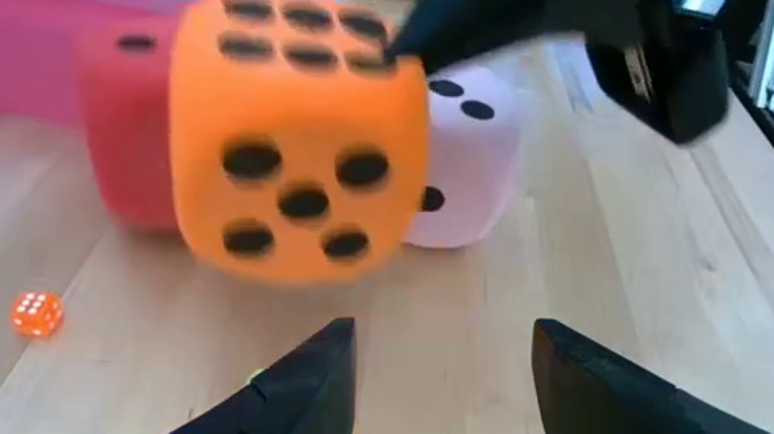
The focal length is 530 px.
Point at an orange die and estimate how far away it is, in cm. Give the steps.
Pixel: (36, 315)
Edges: (36, 292), (36, 336)
Span in the image = 336 - 292 = 44 px
True span ≈ 1.9 cm
Depth = focal length * true span / span in the image = 530 * 1.9 / 44 = 22.9 cm
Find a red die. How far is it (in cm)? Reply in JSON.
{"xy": [113, 70], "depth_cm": 21.4}
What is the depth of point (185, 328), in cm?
24.1
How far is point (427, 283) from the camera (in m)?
0.289
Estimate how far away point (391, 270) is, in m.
0.291
